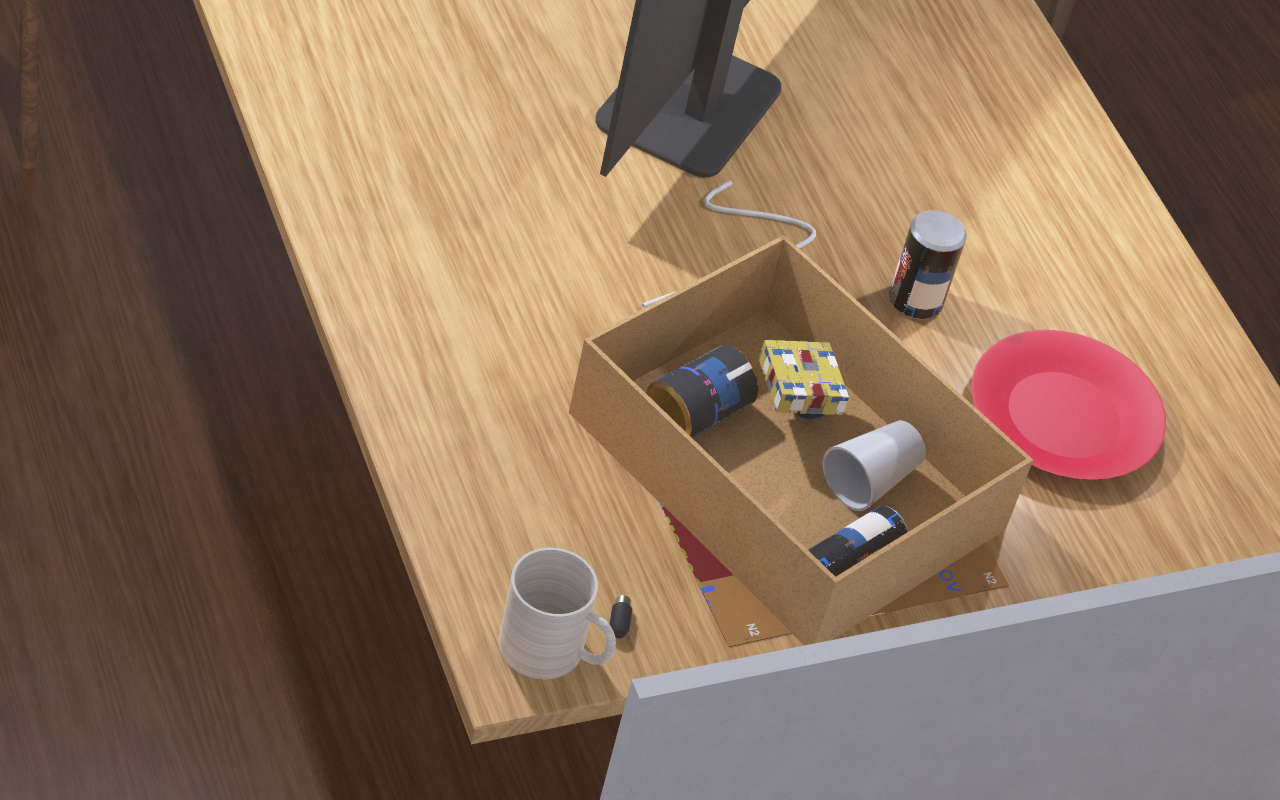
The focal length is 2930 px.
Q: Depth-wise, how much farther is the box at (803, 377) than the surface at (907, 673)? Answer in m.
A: 0.67 m.
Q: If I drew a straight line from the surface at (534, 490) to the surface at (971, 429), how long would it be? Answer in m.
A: 0.48 m.
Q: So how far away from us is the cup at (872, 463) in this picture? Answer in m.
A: 3.16 m.
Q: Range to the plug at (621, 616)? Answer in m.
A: 3.04 m.
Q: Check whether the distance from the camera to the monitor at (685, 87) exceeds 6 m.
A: No.
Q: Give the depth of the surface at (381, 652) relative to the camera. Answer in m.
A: 4.05 m.
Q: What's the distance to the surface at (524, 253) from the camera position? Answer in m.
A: 3.40 m.
